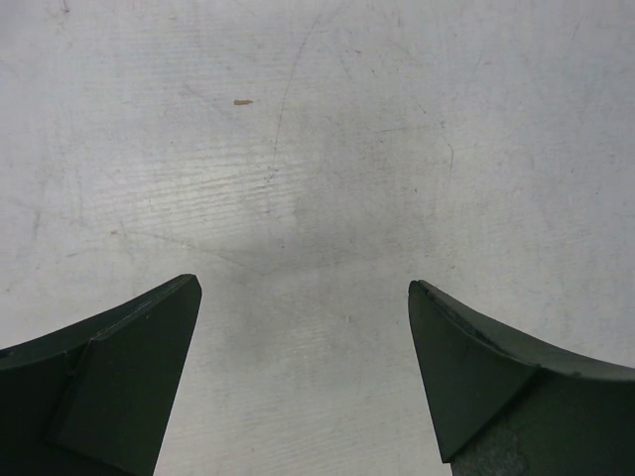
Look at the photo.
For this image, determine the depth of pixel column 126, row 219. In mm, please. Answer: Looks like 260mm.
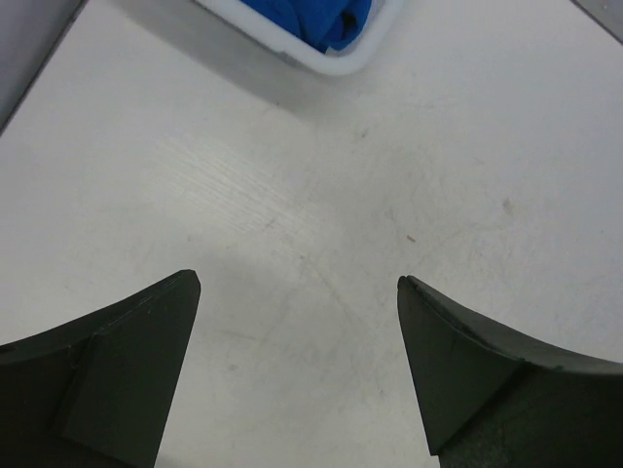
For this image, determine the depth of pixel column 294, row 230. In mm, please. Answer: Looks like 395mm.
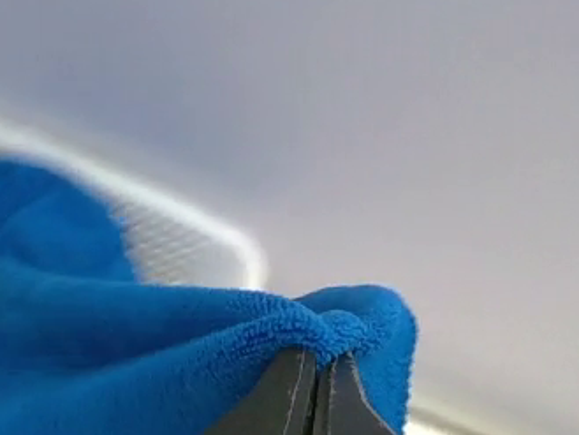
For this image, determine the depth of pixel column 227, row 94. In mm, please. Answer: Looks like 459mm.
